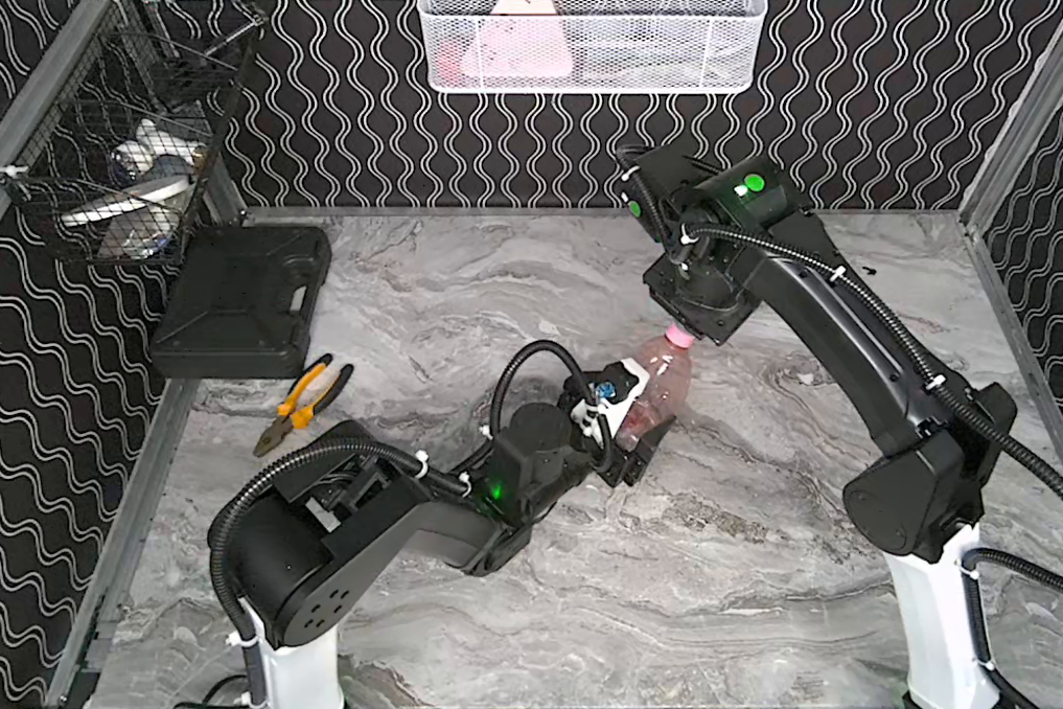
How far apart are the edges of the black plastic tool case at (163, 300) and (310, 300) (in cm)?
19.1
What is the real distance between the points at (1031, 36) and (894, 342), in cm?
72.8
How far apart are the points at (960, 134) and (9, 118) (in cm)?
119.3
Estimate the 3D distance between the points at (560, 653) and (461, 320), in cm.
46.0
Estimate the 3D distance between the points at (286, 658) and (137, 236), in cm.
46.3
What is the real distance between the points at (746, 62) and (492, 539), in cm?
62.5
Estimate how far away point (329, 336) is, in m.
1.091
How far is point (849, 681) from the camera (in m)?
0.812
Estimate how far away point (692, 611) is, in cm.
85.7
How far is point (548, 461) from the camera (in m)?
0.712
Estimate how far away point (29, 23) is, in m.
0.812
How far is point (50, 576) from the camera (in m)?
0.837
